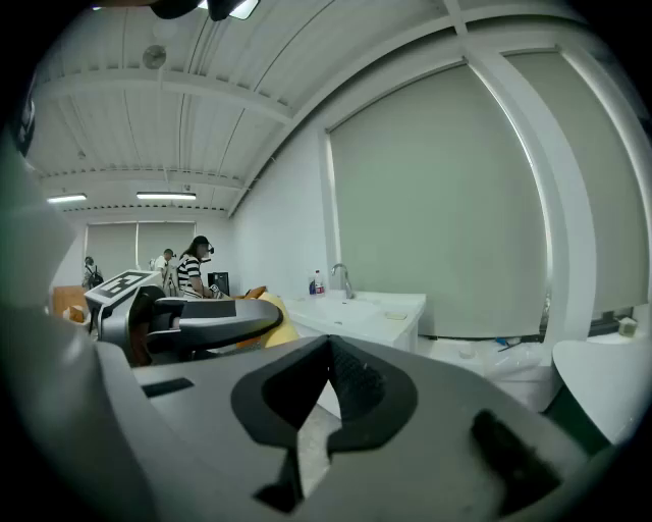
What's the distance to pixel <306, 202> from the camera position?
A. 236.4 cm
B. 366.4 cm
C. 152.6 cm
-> C
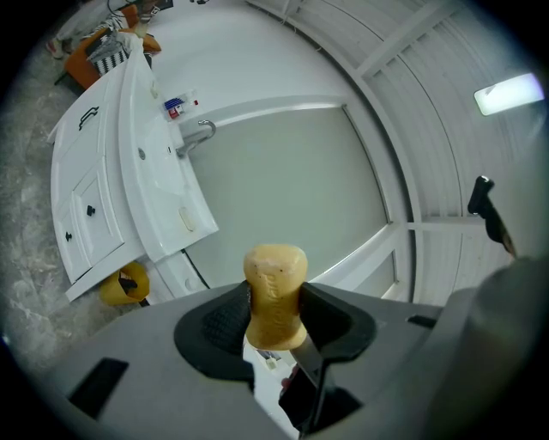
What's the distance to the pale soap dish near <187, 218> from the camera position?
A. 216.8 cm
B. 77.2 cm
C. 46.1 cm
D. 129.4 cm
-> C
